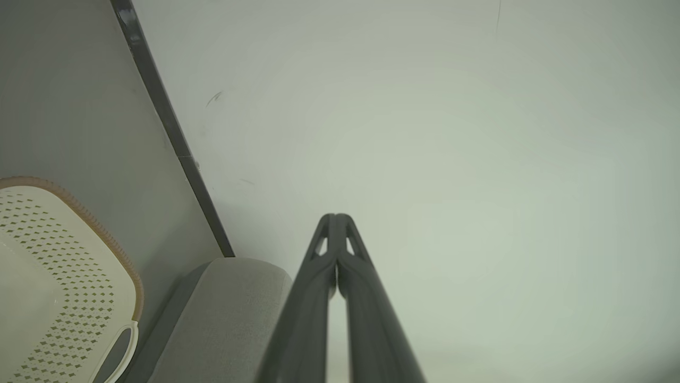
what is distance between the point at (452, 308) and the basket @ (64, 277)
approximately 1223 mm

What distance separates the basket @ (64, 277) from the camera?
approximately 379 mm

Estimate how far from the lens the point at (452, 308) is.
approximately 1111 mm

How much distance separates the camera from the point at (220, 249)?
approximately 1057 mm

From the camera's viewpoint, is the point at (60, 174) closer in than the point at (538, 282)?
yes

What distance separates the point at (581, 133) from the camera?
approximately 642 mm

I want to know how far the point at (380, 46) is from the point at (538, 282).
approximately 1051 mm

